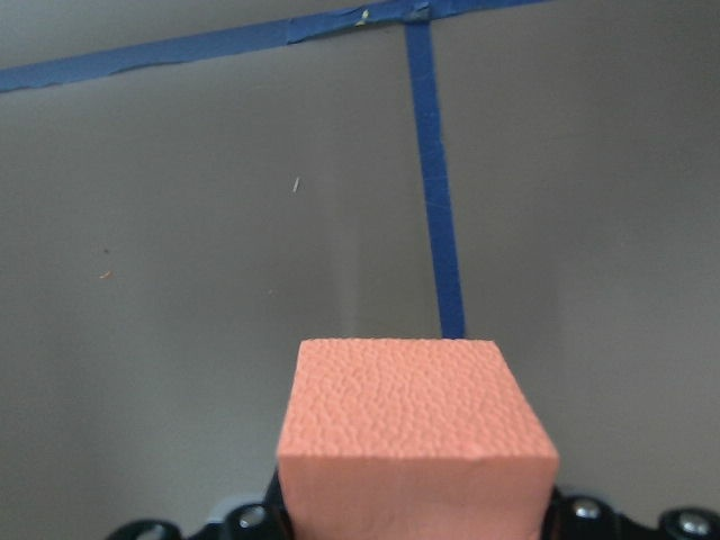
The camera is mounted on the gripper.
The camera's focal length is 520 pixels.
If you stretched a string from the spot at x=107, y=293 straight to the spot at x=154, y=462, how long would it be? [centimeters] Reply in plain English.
The direct distance between the spot at x=107, y=293 and the spot at x=154, y=462 works out to 7.6 centimetres.
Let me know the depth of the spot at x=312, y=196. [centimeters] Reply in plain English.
In camera coordinates, the spot at x=312, y=196 has a depth of 20.9 centimetres.
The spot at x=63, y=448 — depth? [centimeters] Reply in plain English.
The distance between the lens and the spot at x=63, y=448 is 22.6 centimetres.
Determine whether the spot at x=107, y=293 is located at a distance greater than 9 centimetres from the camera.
yes
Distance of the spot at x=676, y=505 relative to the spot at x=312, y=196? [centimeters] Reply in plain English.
From the spot at x=312, y=196 to the spot at x=676, y=505 it is 19.8 centimetres.
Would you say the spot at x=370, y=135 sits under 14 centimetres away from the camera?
no
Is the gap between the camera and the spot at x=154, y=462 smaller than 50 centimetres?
yes
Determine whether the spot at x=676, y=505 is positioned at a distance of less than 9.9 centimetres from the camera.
no
